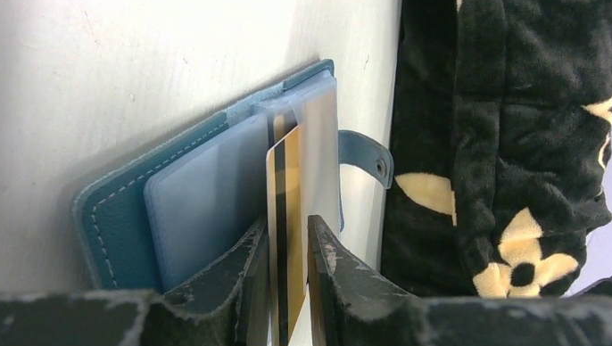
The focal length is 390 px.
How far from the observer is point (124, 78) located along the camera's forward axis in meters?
0.09

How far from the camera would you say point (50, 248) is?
74 millimetres

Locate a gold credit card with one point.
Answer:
(287, 178)

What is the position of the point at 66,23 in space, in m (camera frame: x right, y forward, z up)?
(-0.047, 0.074, 0.029)

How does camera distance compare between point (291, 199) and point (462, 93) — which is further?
point (462, 93)

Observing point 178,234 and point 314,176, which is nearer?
point 178,234

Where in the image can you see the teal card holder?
(119, 218)

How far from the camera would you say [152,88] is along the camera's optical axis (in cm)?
9.6

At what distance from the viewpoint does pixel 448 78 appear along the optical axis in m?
0.38

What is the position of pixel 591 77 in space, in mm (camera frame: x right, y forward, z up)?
(255, 350, 85)

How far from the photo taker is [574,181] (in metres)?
0.36

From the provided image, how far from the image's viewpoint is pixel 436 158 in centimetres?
38.0

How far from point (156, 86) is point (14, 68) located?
0.03 metres

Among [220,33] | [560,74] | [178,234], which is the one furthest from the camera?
[560,74]

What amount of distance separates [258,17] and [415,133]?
286mm

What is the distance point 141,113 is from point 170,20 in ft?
0.09

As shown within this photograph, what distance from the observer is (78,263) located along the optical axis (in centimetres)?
8.0

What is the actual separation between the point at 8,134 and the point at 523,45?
384mm

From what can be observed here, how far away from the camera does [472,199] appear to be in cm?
35.2
